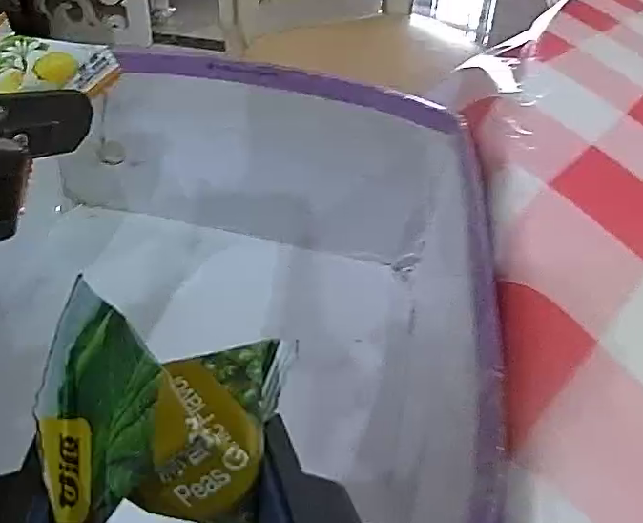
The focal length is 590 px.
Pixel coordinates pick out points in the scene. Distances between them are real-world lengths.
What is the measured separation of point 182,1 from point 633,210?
222.0 centimetres

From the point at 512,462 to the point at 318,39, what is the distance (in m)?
0.839

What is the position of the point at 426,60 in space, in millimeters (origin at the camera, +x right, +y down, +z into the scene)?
(176, -306, 874)

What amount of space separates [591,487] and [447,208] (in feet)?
0.447

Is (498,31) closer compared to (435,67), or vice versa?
(435,67)

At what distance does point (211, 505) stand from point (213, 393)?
0.021m

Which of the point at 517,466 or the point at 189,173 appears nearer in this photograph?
the point at 517,466

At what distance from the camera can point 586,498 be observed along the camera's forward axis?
0.445ft

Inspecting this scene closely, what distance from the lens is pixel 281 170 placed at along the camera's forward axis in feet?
0.898

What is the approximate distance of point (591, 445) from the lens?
0.481ft

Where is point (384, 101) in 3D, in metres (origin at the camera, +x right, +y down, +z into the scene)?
(0.030, -0.069, 0.252)

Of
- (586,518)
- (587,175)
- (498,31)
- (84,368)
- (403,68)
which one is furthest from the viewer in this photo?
(498,31)

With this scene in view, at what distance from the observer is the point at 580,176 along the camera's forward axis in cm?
23.0

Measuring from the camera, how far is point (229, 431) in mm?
102

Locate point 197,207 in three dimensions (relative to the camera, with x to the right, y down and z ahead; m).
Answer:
(-0.062, -0.027, 0.292)

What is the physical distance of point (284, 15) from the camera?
2.948 ft

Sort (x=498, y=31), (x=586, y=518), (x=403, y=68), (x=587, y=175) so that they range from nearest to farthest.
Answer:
(x=586, y=518) < (x=587, y=175) < (x=403, y=68) < (x=498, y=31)

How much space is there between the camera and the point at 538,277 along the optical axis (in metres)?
0.188

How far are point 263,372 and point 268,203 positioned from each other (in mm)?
181

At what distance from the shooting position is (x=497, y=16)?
2437 mm

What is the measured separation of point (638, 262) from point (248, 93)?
177 millimetres

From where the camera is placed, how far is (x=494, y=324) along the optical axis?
179mm

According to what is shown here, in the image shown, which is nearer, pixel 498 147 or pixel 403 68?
pixel 498 147
